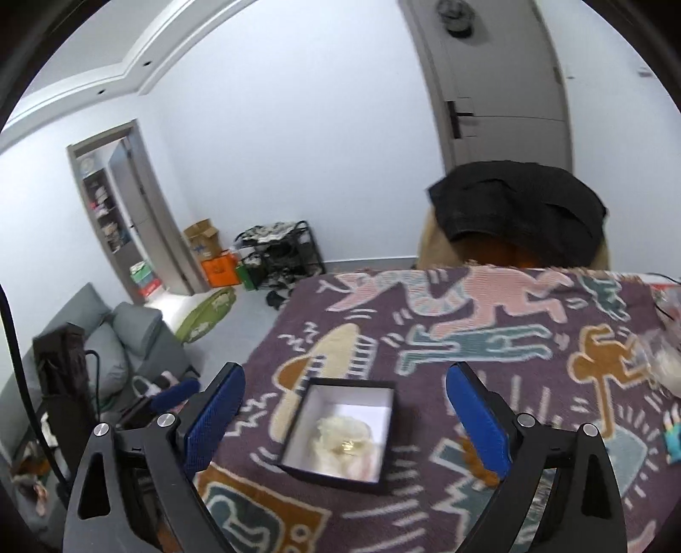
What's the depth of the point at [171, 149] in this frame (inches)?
Somewhere near 72.2 inches.

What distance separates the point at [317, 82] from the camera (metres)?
Estimated at 1.255 metres.

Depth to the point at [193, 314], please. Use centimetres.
It's about 224.3 centimetres away.

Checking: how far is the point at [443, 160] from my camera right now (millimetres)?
About 1353 millimetres.

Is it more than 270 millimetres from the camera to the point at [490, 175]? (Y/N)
Y.

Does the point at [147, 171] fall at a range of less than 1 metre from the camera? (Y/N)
N.

